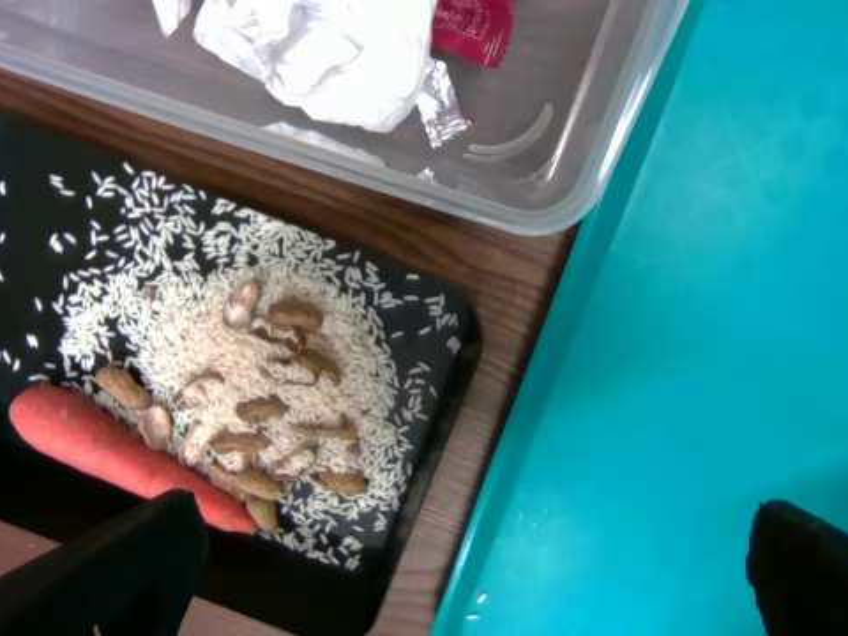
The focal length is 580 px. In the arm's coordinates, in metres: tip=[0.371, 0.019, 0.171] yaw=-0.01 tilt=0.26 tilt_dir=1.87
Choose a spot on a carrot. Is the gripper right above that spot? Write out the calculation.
Carrot: pixel (62, 424)
Spot straight below the gripper: (509, 314)
Gap right in the image ≈ -0.216 m
Gap up in the image ≈ -0.056 m
Image right, in the arm's axes = (cos(yaw), sin(yaw)) = (cos(-0.01), sin(-0.01)) = (1.000, -0.010)
Image up, in the arm's axes = (-sin(yaw), cos(yaw)) = (0.010, 1.000)
Move = gap right · image right + gap up · image up = -0.216 · (1.000, -0.010) + (-0.056) · (0.010, 1.000) = (-0.217, -0.054) m
Target = tip + move = (0.371, 0.019) + (-0.217, -0.054) = (0.154, -0.035) m
Length of the move = √((-0.217)² + (-0.054)²) = 0.224 m
Lined up (within 0.02 m)? 0.224 ≥ 0.02, so no
